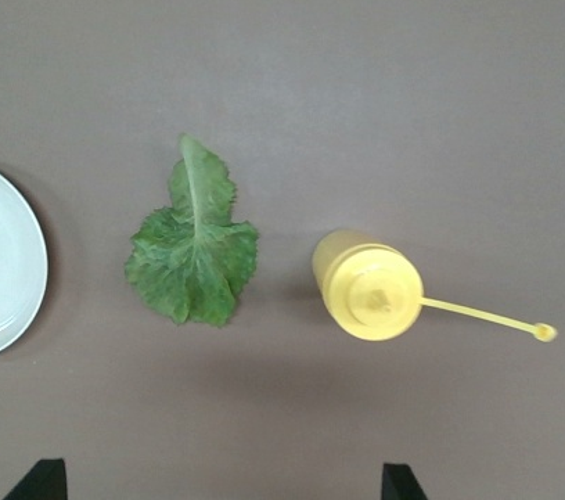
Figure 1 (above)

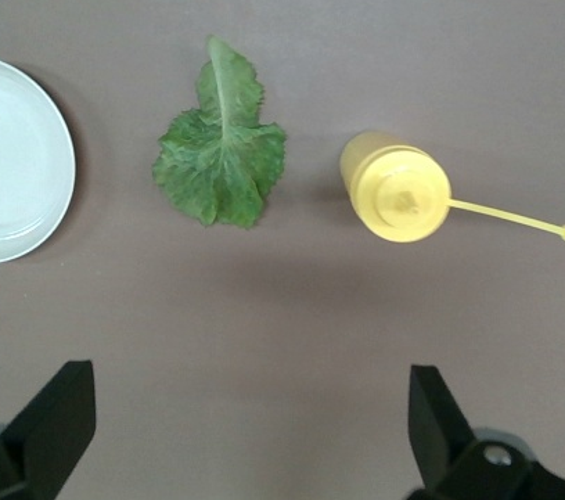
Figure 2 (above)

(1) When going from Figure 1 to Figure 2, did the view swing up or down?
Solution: down
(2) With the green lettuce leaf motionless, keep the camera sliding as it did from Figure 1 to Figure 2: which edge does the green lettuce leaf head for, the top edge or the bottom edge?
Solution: the top edge
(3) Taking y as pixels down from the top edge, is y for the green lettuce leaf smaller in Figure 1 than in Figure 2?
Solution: no
